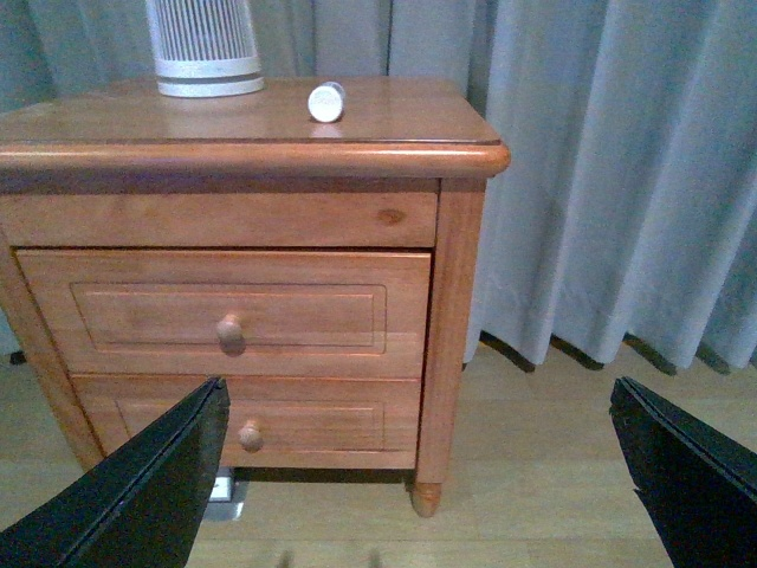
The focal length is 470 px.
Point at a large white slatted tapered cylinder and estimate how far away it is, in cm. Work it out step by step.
Position in the image: (204, 38)
Edge pixels: (153, 51), (254, 40)
Size in the image = sqrt((254 - 153)^2 + (51 - 40)^2) = 102 px
Actual size ≈ 11.7 cm
Depth = focal length * actual size / size in the image = 470 * 11.7 / 102 = 53.9 cm
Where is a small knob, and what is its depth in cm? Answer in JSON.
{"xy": [251, 437], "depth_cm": 53.8}
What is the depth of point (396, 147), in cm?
36.8
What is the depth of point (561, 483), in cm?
69.9
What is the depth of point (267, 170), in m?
0.372
